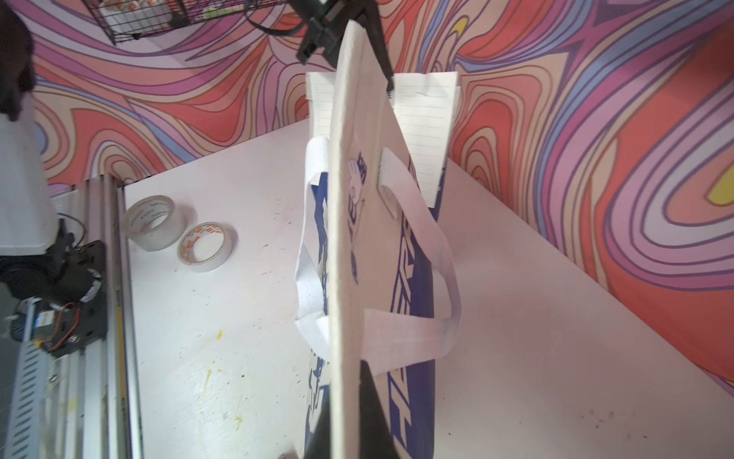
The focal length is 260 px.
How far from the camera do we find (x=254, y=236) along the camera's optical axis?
519mm

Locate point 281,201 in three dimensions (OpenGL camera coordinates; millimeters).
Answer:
(-162, 56, -570)

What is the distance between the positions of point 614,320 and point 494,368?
22.1 cm

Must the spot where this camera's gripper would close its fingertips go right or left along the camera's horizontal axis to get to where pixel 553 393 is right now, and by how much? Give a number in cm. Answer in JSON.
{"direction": "right", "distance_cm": 27.8}

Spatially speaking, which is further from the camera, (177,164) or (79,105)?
(177,164)

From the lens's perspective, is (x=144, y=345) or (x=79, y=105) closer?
(x=144, y=345)

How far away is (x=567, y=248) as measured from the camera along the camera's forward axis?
1.602ft

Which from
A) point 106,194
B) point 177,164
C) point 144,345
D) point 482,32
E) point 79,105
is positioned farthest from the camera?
point 177,164

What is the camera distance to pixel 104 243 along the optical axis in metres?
0.510

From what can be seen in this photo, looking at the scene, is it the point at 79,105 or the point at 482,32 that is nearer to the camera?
the point at 482,32

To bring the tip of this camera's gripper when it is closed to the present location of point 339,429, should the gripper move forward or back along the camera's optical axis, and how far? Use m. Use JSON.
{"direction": "back", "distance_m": 0.032}

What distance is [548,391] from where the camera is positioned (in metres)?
0.360

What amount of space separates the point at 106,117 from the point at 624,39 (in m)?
0.920

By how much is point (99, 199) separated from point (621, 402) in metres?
1.009

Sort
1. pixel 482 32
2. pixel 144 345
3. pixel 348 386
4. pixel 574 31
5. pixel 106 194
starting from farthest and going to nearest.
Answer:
pixel 106 194 → pixel 482 32 → pixel 144 345 → pixel 574 31 → pixel 348 386

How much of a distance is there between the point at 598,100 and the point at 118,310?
821 mm

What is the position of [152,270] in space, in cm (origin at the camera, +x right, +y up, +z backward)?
(-37.8, -7.2, -48.0)

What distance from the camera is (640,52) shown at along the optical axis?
32.2cm

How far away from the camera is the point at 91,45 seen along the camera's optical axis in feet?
1.600

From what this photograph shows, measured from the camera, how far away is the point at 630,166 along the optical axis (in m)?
0.372

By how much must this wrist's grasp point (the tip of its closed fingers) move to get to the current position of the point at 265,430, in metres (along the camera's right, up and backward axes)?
(-0.119, -0.200, -0.246)

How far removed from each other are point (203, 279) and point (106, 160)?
41.8cm

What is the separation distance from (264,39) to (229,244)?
1.556 ft

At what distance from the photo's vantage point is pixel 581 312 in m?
0.420

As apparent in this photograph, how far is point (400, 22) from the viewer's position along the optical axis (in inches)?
24.46

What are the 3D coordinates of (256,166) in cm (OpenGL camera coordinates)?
(-24.2, 14.3, -63.4)

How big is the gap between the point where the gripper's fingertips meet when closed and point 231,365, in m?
0.375
